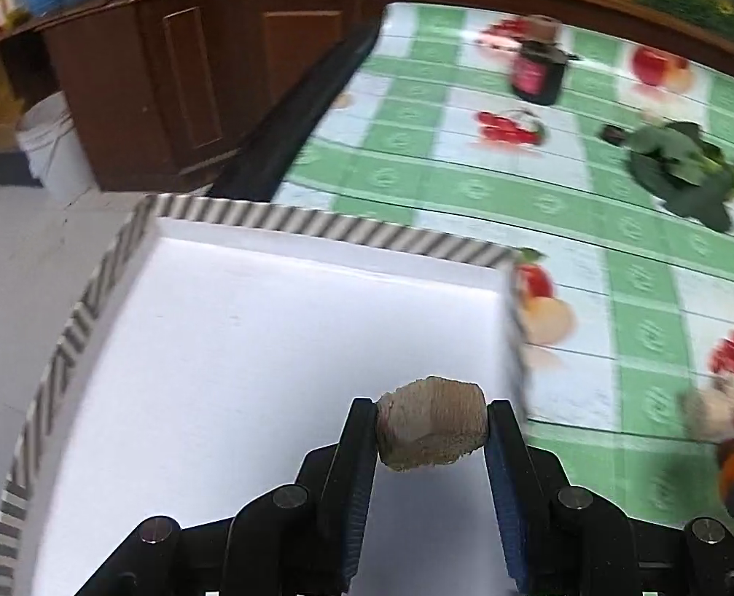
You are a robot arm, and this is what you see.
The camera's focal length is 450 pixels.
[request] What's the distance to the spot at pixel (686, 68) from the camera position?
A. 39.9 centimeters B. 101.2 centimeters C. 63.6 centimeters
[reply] A.
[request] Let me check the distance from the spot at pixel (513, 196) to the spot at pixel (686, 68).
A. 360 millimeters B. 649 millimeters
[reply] A.
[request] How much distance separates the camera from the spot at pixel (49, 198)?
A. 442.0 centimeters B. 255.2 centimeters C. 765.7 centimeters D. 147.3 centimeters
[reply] D.
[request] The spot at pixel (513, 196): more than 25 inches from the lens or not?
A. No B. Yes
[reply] A.
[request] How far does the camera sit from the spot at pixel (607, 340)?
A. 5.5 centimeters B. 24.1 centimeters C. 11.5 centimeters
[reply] B.
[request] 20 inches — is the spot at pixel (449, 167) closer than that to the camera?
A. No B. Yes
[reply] B.
